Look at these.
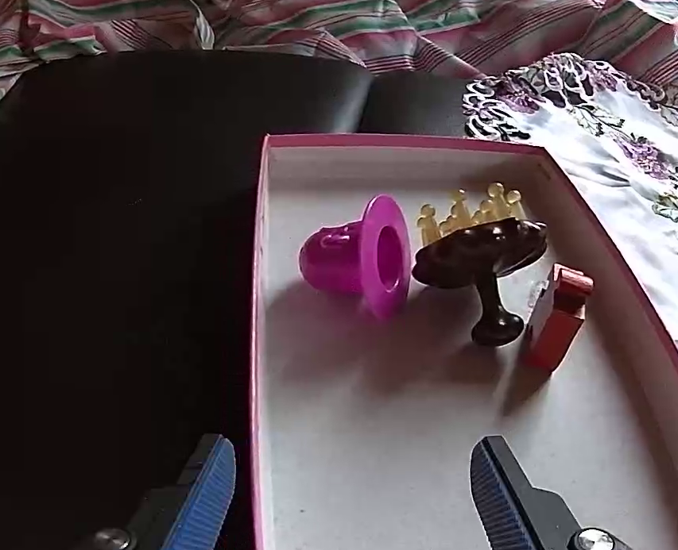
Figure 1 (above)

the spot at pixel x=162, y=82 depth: 0.429 metres
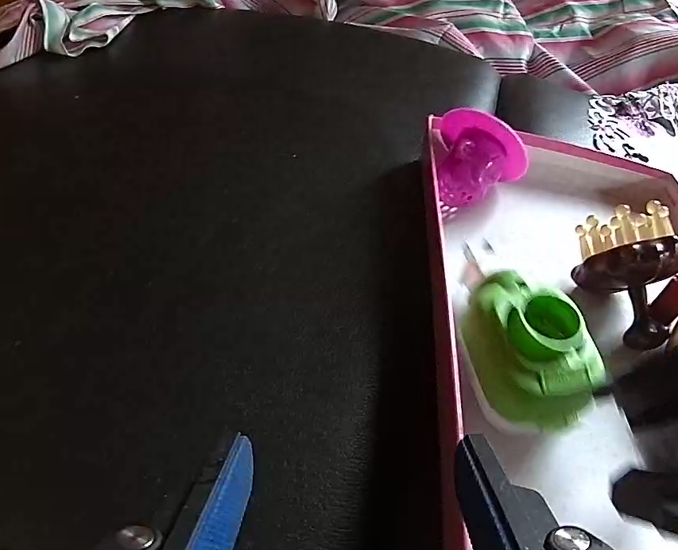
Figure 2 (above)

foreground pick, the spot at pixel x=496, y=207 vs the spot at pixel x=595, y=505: the spot at pixel x=595, y=505
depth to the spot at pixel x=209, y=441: 0.175 metres
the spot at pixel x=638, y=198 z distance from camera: 0.293 metres
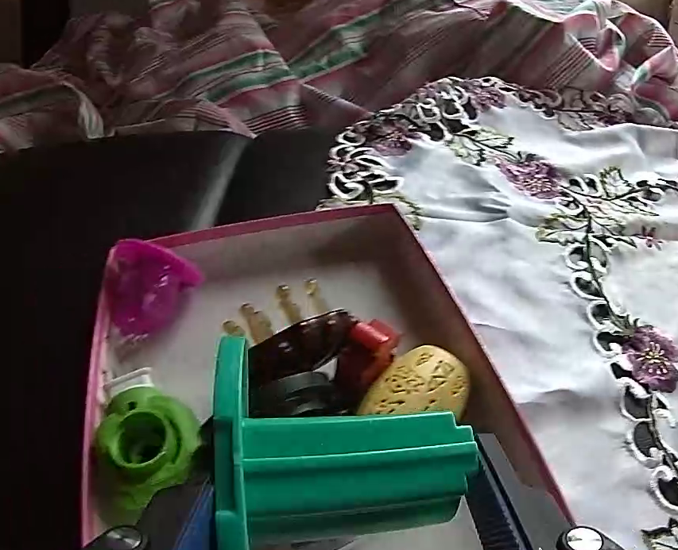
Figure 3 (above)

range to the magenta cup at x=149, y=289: 0.257 metres
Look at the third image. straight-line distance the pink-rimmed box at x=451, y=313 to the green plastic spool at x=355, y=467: 0.167 metres
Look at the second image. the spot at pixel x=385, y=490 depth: 0.167 metres
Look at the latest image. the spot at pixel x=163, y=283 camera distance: 0.263 metres
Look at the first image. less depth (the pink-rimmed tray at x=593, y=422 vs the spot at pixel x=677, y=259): the pink-rimmed tray at x=593, y=422
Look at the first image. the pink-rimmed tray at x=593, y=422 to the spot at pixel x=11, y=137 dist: 0.491 metres
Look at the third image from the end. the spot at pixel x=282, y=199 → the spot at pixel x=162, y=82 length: 0.245 metres
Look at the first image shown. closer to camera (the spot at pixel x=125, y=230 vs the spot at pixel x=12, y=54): the spot at pixel x=125, y=230
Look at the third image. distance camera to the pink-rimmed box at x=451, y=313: 0.253 metres
